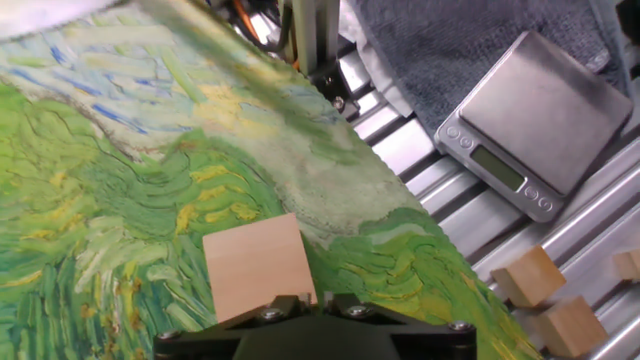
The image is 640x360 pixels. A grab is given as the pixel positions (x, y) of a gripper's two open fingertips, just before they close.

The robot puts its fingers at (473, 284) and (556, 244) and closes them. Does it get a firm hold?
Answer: Yes

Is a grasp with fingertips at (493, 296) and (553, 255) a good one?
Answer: Yes

